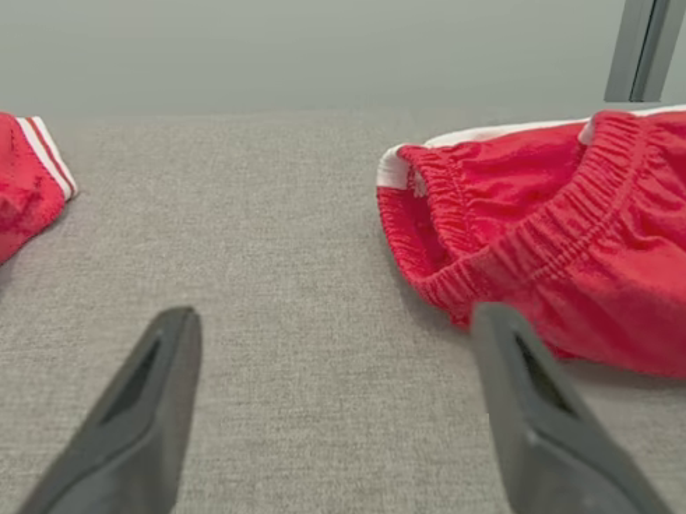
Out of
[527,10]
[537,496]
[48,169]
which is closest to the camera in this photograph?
[537,496]

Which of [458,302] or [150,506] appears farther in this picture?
[458,302]

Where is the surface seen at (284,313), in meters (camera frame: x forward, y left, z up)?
(0.251, 0.021, -0.021)

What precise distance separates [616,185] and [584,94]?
22.58 inches

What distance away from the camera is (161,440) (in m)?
0.081

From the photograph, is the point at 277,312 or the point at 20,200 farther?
the point at 20,200

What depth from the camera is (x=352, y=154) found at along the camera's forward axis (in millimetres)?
369

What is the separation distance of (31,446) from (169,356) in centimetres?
14.2

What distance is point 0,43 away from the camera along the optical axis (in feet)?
2.243

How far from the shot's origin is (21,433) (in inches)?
8.32

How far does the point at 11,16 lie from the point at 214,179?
455 mm

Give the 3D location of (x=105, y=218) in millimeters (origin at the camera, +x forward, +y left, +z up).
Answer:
(316, 108, 17)

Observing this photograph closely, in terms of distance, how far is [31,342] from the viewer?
244 millimetres

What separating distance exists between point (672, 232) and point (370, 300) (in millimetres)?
105

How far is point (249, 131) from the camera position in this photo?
1.318 ft

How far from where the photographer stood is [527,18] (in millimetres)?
686

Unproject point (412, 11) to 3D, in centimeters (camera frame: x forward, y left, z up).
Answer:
(67.9, -6.8, 23.9)

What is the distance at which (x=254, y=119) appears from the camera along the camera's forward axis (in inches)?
16.63

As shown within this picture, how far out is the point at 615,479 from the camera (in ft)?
0.230

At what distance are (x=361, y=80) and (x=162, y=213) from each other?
44.3cm

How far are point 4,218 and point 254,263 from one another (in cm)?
10.6

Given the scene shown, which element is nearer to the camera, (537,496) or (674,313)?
(537,496)

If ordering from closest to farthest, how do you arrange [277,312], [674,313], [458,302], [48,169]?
[674,313]
[458,302]
[277,312]
[48,169]
